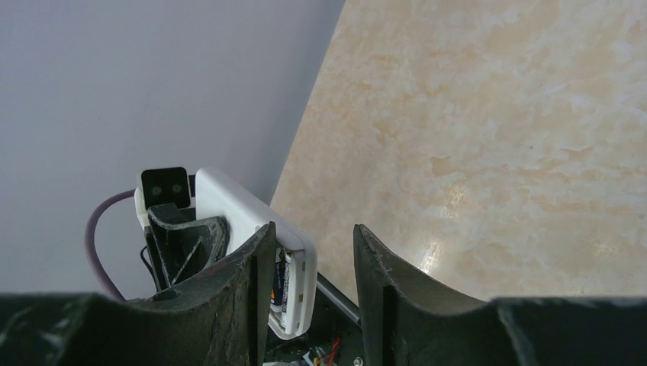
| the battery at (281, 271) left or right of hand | Left |
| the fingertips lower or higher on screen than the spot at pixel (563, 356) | Higher |
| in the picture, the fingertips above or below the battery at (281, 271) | Above |
